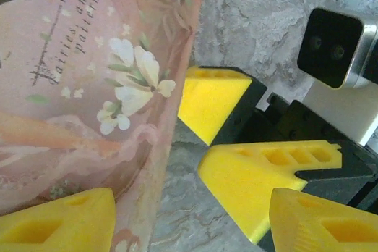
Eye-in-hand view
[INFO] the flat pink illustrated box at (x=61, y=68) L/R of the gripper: Left
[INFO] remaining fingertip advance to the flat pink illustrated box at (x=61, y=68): 14 millimeters
